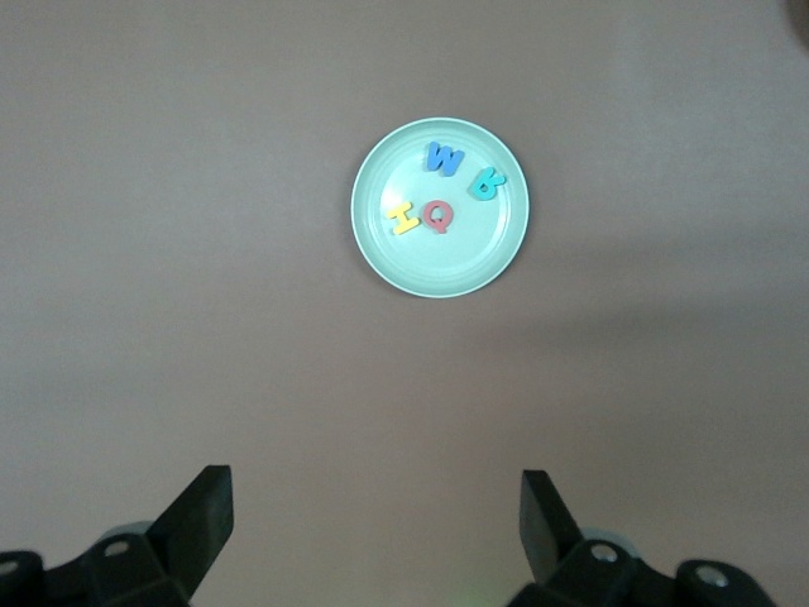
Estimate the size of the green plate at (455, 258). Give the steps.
Physical size ≈ 20.0 cm
Edge pixels: (439, 118), (439, 297)
Size in pixels = 297 - 118 = 179 px
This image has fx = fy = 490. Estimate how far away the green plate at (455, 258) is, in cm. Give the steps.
Depth = focal length × physical size / size in pixels = 490 × 20.0 / 179 = 54.7 cm
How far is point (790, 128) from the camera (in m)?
0.541
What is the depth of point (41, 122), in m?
0.574
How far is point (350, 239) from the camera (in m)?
0.585
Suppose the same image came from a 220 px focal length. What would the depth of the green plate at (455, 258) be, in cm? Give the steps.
Depth = focal length × physical size / size in pixels = 220 × 20.0 / 179 = 24.6 cm
